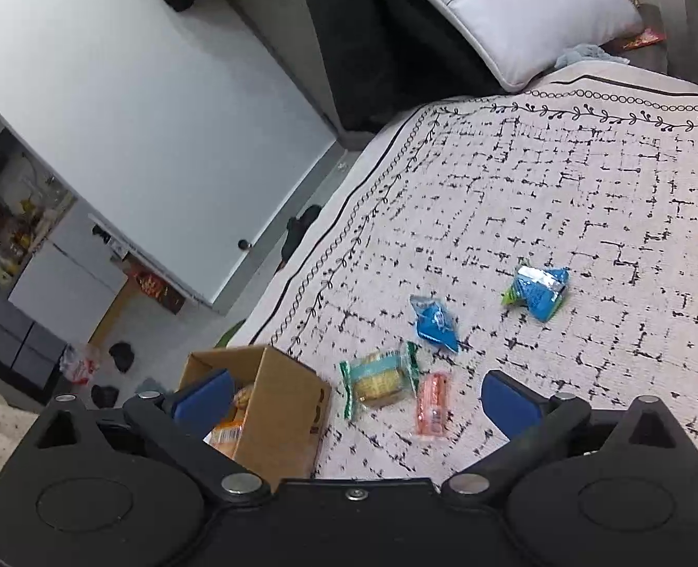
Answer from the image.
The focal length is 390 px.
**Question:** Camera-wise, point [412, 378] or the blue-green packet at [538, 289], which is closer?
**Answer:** That would be the blue-green packet at [538, 289].

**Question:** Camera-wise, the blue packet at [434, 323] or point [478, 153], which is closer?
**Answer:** That would be the blue packet at [434, 323].

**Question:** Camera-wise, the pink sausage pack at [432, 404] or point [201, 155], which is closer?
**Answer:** That would be the pink sausage pack at [432, 404].

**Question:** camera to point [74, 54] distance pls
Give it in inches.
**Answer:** Roughly 35.2 inches from the viewpoint.

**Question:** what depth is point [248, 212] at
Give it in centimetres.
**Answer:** Depth: 149.6 centimetres.

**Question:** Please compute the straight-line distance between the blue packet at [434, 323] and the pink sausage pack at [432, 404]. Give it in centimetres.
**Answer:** They're about 7.2 centimetres apart.

